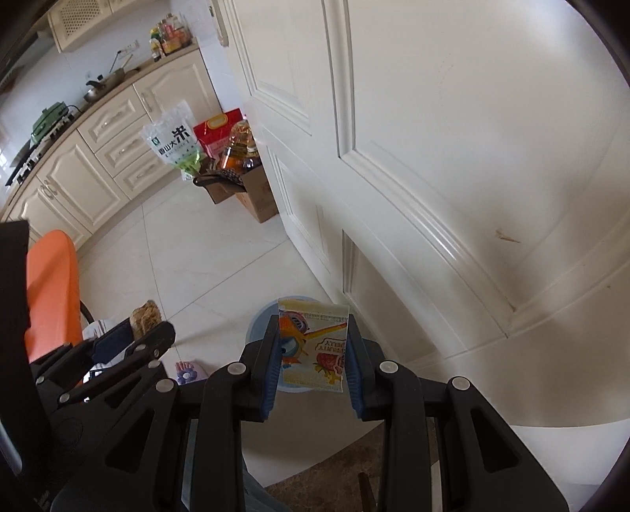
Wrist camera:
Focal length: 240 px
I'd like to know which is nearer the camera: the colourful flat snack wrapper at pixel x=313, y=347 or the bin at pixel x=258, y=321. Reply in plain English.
Of the colourful flat snack wrapper at pixel x=313, y=347 and the bin at pixel x=258, y=321, the camera is closer to the colourful flat snack wrapper.
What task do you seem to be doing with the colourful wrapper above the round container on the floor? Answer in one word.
Discarding
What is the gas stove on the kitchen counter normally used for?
Cooking food
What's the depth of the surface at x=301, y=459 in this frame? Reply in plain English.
The camera sees the surface at x=301, y=459 at a depth of 59.9 cm.
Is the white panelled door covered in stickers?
No, it isn't.
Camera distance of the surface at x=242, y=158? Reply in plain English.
In camera coordinates, the surface at x=242, y=158 has a depth of 88.0 cm.
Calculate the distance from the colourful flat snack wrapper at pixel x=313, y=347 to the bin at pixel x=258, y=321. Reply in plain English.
The straight-line distance between the colourful flat snack wrapper at pixel x=313, y=347 and the bin at pixel x=258, y=321 is 51.3 cm.
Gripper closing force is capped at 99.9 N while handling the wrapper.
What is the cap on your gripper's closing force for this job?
The closing force is capped at 99.9 N.
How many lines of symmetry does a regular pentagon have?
A regular pentagon has five lines of symmetry.
